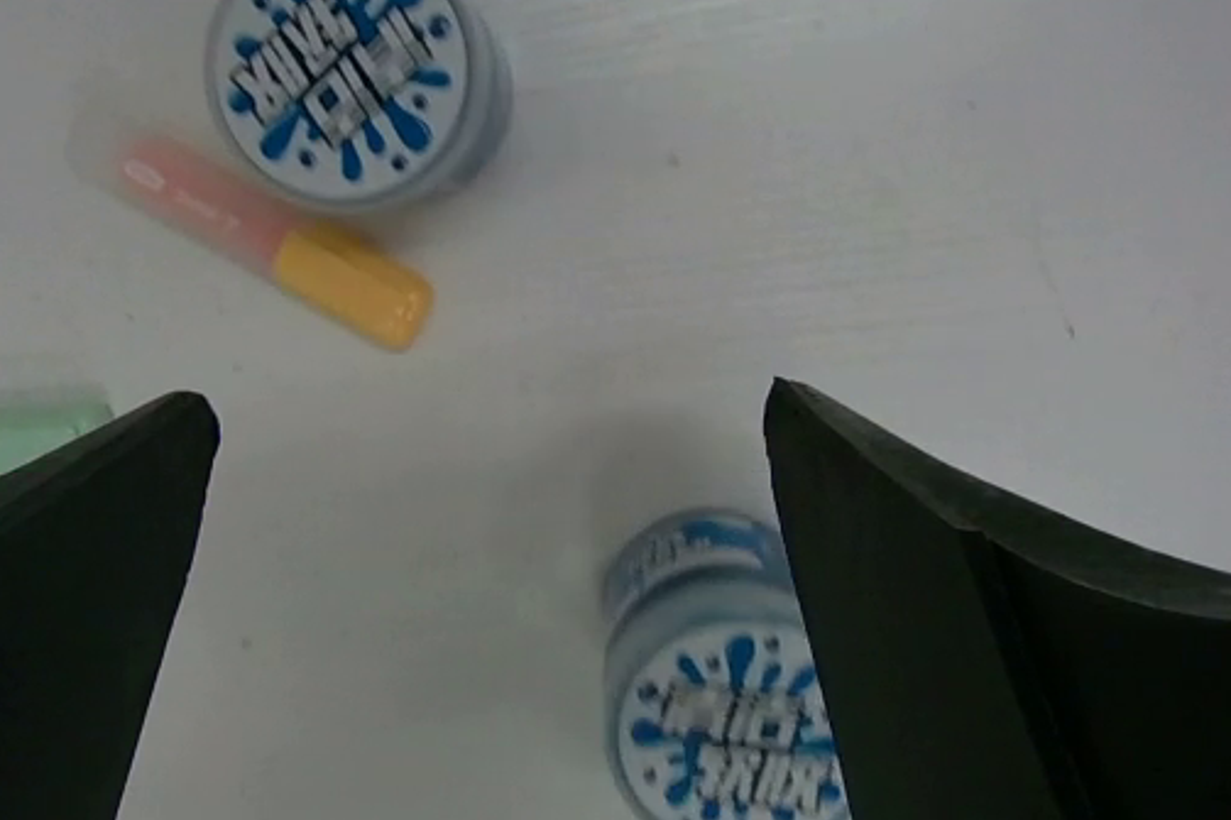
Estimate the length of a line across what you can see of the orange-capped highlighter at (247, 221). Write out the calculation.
Physical size ≈ 12.5 cm
Edge pixels: (77, 125), (424, 321)
Size in the image = √((424 - 77)² + (321 - 125)²) = 399 px
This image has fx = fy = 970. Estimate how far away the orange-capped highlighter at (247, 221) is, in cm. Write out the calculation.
Distance from the camera = focal length · physical size / size in the image = 970 · 12.5 / 399 = 30.4 cm
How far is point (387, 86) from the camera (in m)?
0.218
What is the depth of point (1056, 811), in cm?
7.1
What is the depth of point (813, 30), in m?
0.275
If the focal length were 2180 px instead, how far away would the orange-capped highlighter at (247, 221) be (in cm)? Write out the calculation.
Distance from the camera = focal length · physical size / size in the image = 2180 · 12.5 / 399 = 68.3 cm
